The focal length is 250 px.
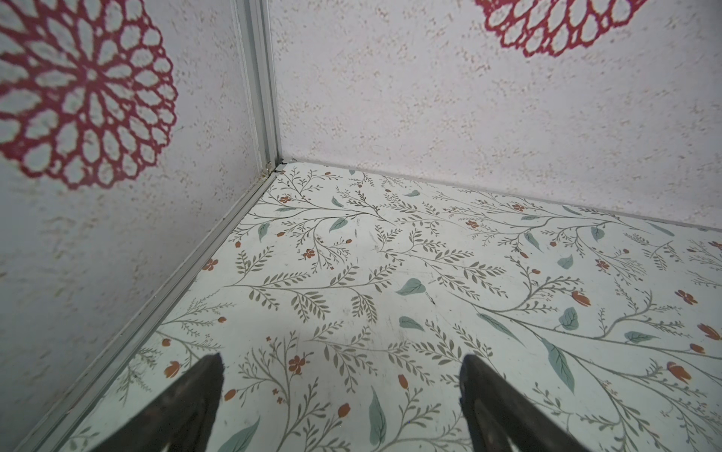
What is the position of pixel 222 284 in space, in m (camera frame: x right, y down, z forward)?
(-0.118, 0.057, 0.256)

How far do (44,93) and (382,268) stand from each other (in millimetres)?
303

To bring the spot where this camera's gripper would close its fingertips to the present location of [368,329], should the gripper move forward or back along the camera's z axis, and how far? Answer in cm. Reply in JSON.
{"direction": "forward", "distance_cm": 13.3}

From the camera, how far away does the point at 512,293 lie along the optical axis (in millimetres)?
262

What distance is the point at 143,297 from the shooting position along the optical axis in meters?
0.283

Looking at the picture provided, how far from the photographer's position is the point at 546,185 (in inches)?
16.28

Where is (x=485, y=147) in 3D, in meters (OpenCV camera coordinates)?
(0.235, -0.114, 0.404)

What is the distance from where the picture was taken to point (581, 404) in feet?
0.626

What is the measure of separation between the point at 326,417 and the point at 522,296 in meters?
0.221

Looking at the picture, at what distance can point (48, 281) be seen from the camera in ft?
0.651

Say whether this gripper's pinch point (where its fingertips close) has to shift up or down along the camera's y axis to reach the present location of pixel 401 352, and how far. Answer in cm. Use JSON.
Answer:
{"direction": "down", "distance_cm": 5.1}

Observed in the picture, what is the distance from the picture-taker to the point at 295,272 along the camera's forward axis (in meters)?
0.270

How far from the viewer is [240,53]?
367 mm

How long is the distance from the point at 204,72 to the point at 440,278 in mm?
361

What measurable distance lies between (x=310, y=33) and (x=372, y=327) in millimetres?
384

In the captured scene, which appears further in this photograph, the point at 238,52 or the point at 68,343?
the point at 238,52

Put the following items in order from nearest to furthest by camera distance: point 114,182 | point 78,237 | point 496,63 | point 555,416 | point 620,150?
point 555,416, point 78,237, point 114,182, point 496,63, point 620,150

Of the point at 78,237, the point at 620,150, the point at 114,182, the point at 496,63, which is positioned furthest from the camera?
the point at 620,150

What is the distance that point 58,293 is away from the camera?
0.207 metres

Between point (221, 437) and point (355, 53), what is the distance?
1.419ft

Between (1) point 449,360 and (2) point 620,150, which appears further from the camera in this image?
(2) point 620,150

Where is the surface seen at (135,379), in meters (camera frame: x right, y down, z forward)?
(-0.154, 0.110, 0.191)

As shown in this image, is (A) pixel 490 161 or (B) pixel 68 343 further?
(A) pixel 490 161

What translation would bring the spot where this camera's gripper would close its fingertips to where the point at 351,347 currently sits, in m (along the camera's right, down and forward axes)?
(0.011, 0.047, 0.121)

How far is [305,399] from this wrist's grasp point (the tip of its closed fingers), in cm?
11.8

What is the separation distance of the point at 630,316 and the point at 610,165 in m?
0.243

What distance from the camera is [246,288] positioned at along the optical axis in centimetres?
25.3
